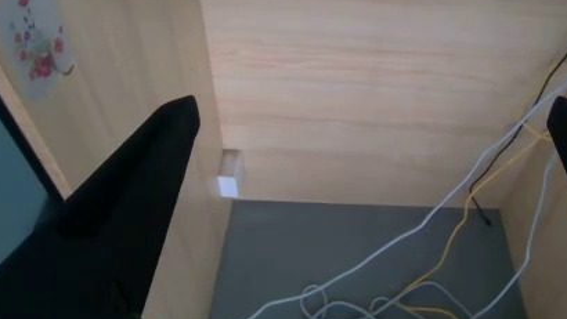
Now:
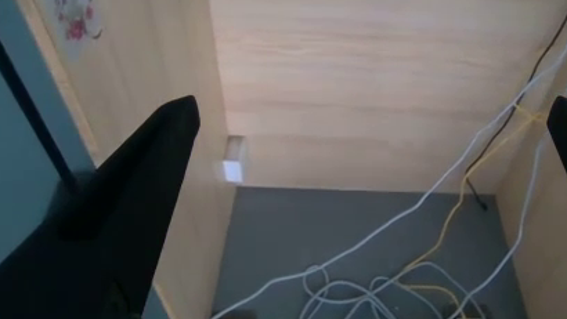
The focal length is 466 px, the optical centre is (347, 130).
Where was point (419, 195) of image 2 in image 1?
[425, 211]
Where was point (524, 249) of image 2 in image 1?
[532, 270]
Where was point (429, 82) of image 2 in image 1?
[433, 97]
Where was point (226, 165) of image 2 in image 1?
[220, 180]
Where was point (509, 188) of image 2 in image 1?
[516, 204]
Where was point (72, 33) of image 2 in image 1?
[38, 72]
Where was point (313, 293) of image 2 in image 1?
[310, 315]
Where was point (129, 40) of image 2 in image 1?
[109, 68]
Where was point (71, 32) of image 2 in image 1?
[36, 70]
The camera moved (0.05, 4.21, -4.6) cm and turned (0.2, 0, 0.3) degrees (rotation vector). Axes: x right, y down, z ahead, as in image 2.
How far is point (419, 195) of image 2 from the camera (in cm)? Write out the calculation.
In image 1: (425, 211)
Lens distortion: small
With the camera's turn undone = (425, 211) rotated by (-0.2, 0, -0.3) degrees = (425, 212)
Parallax in y = 212 - 195 = 17 px
Pixels from centre = 212 - 130 = 82 px
Depth = (focal length * move down - pixels from centre * move ahead) / parallax = (466 * 4.21 - 82 * (-4.6)) / 17 = (1961.86 - (-377.2)) / 17 = 2339.06 / 17 = 137.6 cm
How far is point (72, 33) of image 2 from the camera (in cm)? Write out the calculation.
In image 1: (38, 72)
Lens distortion: small
With the camera's turn undone = (38, 72) rotated by (-0.2, 0, -0.3) degrees = (38, 75)
Parallax in y = 75 - 33 = 42 px
Pixels from centre = 75 - 130 = -55 px
Depth = (focal length * move down - pixels from centre * move ahead) / parallax = (466 * 4.21 - (-55) * (-4.6)) / 42 = (1961.86 - 253) / 42 = 1708.86 / 42 = 40.7 cm
